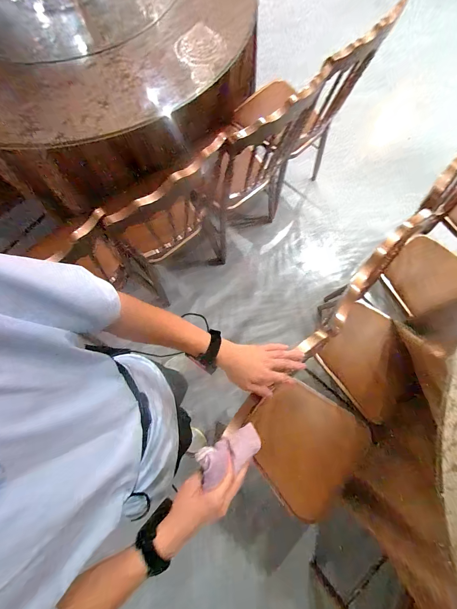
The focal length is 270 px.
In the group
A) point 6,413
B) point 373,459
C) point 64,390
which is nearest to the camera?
point 6,413

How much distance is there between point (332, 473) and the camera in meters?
1.012

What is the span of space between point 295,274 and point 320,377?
613 mm

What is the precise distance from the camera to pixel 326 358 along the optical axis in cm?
118.5

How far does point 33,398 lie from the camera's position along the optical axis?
0.273m

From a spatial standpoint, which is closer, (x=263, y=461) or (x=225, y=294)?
(x=263, y=461)

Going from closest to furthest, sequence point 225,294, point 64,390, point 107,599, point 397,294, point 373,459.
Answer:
point 64,390 < point 107,599 < point 373,459 < point 397,294 < point 225,294

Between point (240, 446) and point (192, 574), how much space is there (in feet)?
4.291

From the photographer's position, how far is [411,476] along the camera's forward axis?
861 millimetres

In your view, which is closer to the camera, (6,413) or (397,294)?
(6,413)

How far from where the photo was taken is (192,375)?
1413 millimetres

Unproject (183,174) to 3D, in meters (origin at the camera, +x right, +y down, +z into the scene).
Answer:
(-0.113, -0.327, 0.676)

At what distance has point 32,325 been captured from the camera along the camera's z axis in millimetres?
272

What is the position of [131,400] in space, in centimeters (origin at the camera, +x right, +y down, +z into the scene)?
(-16.7, 16.7, 46.7)

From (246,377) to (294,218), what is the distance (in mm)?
1402

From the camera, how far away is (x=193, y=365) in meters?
1.398

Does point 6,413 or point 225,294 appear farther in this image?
point 225,294

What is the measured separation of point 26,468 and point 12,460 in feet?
0.068

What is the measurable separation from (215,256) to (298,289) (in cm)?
51.6

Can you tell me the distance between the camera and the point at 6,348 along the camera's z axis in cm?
24.6

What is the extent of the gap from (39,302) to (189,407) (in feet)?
4.020

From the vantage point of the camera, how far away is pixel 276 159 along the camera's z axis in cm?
104.7

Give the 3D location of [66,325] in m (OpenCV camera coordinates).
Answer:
(-0.194, 0.026, 0.324)
